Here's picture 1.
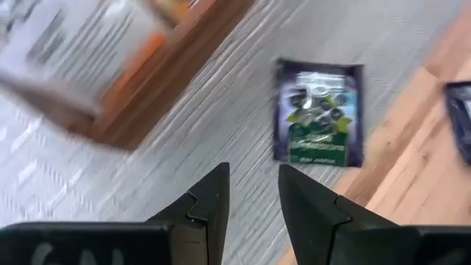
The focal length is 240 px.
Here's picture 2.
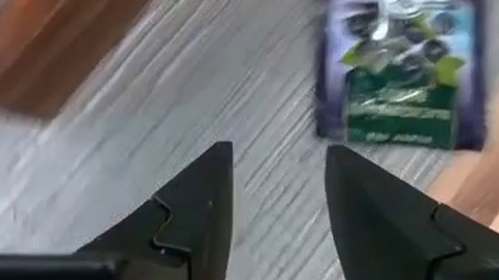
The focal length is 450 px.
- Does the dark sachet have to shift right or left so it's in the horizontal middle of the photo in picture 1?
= left
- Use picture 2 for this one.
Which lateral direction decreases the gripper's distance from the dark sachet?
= right
